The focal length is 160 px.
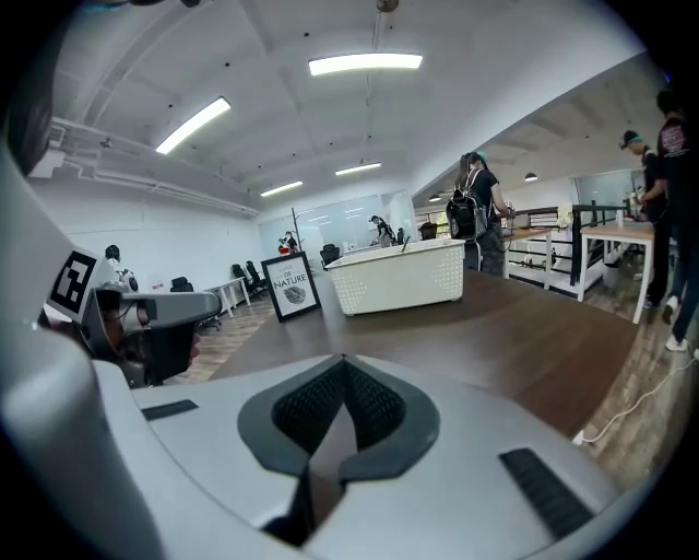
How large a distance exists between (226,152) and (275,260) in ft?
14.69

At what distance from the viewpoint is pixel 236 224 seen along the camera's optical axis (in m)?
4.50

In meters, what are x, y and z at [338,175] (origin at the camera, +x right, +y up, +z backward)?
(-0.283, 3.302, -4.927)

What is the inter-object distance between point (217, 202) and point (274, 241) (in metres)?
2.21

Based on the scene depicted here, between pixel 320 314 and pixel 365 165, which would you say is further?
pixel 365 165

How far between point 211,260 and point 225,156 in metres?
2.58

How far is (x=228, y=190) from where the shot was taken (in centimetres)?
383.2

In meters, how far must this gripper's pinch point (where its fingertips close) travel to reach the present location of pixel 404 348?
0.20

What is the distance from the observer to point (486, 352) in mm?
190

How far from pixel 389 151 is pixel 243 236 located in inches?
207.42

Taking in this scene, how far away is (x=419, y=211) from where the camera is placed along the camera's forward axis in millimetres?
4964

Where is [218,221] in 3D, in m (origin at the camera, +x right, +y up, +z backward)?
(-3.541, 1.526, -3.805)

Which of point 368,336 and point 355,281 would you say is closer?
point 368,336

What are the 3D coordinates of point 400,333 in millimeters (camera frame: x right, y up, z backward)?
(107, -113, -314)

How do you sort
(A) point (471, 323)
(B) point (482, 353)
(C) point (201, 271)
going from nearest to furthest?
(B) point (482, 353), (A) point (471, 323), (C) point (201, 271)

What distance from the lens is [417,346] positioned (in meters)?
0.26

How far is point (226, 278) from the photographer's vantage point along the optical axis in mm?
3843

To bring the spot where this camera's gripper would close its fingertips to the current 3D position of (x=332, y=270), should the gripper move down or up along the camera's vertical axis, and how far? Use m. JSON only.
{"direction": "up", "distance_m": 0.068}

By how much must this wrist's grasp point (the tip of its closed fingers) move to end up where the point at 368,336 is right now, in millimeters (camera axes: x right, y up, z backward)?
(52, -71, -223)

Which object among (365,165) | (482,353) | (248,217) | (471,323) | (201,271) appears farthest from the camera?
(248,217)

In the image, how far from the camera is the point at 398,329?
32.7cm

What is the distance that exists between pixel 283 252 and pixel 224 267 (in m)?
4.46

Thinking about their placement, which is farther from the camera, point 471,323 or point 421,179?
point 421,179

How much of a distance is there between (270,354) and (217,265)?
4556 mm

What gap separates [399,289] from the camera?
1.291 ft

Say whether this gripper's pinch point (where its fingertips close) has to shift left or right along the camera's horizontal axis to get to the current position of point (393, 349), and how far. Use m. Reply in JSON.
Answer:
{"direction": "right", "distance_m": 0.089}

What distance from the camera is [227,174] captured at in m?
3.64
